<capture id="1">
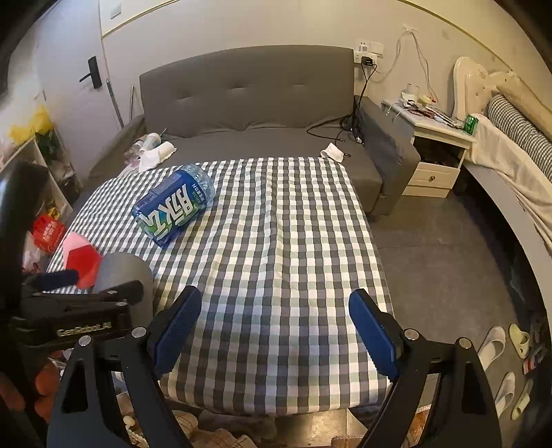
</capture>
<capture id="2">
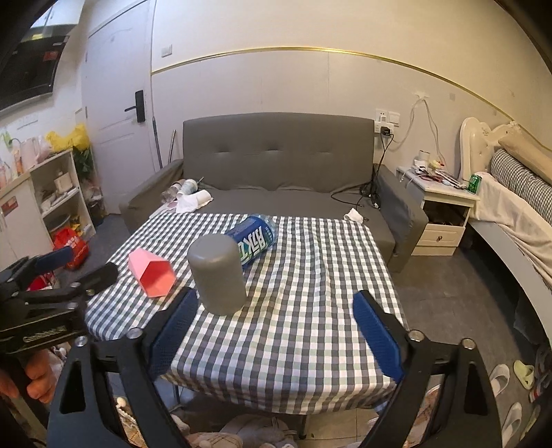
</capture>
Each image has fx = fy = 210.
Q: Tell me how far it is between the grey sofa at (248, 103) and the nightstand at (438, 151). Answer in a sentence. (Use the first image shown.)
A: I get 1154 millimeters.
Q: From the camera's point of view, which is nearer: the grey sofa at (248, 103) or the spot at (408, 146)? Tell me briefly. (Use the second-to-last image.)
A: The spot at (408, 146), by the look of it.
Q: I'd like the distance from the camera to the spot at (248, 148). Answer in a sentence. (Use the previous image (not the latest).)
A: The camera is 843 millimeters from the spot at (248, 148).
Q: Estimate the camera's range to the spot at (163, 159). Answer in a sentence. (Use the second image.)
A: It's about 1348 millimeters away.
